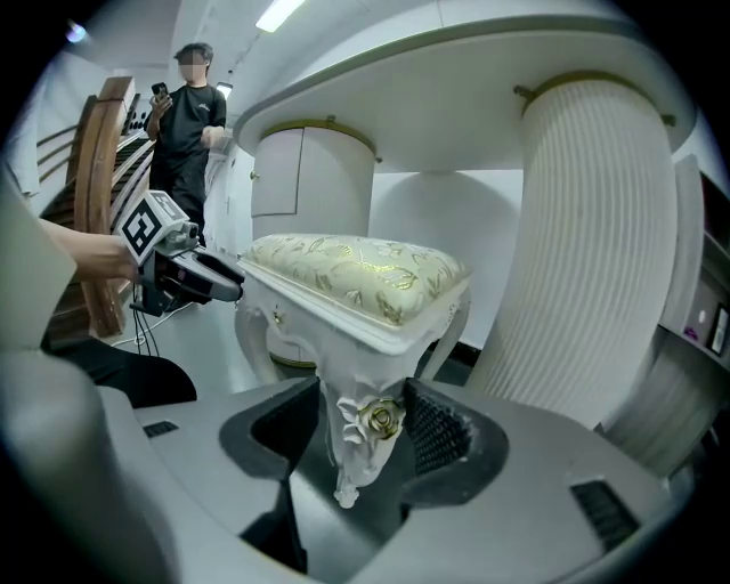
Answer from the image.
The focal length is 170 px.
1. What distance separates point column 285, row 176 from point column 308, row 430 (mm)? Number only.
477
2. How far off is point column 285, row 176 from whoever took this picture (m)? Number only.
0.346
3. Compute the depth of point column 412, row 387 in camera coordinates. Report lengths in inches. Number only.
3.6
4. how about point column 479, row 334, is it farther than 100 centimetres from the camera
nope
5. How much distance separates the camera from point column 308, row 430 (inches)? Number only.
3.6
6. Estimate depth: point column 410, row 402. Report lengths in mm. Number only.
93
